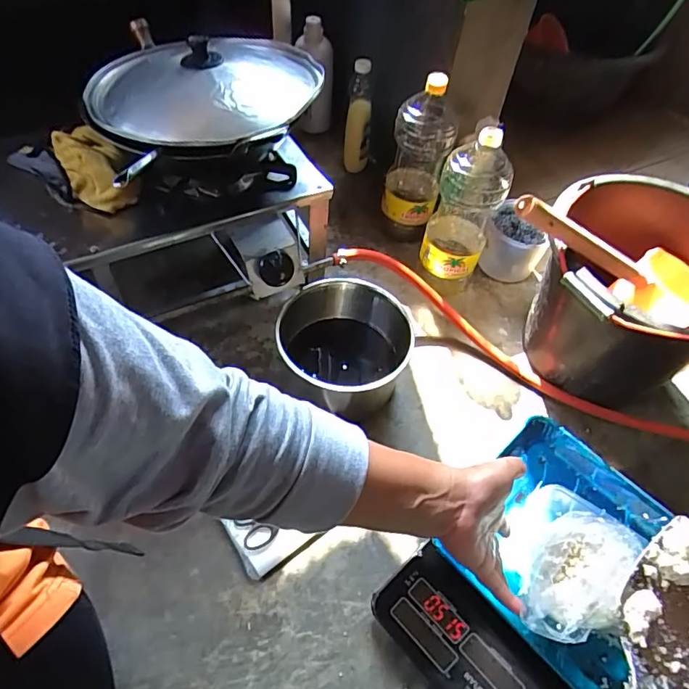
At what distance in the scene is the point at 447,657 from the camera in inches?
21.24

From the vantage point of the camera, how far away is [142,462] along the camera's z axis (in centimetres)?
25.4

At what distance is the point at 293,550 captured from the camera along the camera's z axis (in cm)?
63.1

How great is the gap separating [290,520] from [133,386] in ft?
0.542

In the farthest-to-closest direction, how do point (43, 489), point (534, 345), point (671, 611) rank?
1. point (534, 345)
2. point (671, 611)
3. point (43, 489)

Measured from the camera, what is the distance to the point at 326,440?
33.8 centimetres

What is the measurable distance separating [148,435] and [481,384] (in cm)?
64.7

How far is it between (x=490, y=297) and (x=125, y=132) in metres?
0.658

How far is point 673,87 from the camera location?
4.092ft

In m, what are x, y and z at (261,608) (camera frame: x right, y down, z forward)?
(-0.101, 0.322, 0.595)

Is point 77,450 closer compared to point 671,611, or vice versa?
point 77,450

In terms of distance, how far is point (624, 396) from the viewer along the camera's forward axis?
30.02 inches

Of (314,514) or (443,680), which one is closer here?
(314,514)

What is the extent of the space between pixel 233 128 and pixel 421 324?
443mm

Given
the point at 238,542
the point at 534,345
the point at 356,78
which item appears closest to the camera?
the point at 238,542

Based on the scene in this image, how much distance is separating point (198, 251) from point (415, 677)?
781 mm

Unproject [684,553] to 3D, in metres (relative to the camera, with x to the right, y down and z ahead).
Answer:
(0.215, 0.132, 0.310)

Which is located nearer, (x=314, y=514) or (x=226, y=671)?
(x=314, y=514)

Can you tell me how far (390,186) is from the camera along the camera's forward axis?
3.111 ft

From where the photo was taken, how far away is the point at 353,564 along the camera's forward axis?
0.633 meters

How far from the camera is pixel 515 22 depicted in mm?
731

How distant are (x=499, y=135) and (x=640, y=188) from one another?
0.780ft

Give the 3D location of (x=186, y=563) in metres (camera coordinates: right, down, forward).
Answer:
(-0.199, 0.276, 0.617)
